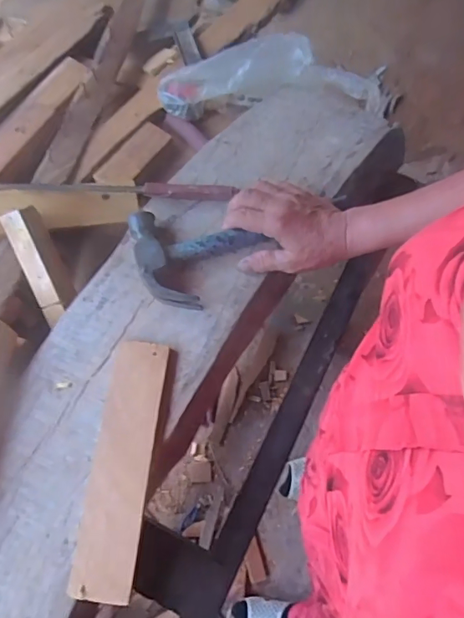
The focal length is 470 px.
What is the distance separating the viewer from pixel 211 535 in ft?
3.628

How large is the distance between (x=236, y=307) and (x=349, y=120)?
29.3 centimetres

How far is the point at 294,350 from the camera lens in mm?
1266

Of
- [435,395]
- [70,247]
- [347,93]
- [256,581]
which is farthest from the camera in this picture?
[256,581]

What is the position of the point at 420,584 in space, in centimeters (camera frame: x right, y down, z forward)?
(6.8, 9.9, 16.9)

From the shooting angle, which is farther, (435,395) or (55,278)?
(55,278)

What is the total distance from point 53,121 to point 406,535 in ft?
1.946

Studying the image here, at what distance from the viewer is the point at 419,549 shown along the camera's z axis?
17.5 cm

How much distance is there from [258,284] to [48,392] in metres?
0.231

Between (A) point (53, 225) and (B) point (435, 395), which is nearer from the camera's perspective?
(B) point (435, 395)

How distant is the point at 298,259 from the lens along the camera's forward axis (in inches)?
18.21

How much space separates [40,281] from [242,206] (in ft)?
0.762

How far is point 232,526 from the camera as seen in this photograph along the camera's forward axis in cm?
48.7

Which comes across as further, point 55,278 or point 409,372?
point 55,278

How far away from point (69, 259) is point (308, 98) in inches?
14.44

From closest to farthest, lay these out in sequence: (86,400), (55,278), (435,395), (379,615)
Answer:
(379,615) < (435,395) < (86,400) < (55,278)

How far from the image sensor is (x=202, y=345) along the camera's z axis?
1.542 ft

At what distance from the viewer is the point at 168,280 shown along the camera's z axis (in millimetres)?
482

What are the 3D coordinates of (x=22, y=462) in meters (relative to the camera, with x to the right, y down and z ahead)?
(-0.189, 0.138, 0.440)

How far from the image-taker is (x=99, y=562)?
0.392 metres

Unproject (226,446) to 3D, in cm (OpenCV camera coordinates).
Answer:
(-1.1, 33.9, 117.9)

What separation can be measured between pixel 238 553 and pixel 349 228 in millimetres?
339

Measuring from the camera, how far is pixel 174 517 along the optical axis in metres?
1.132
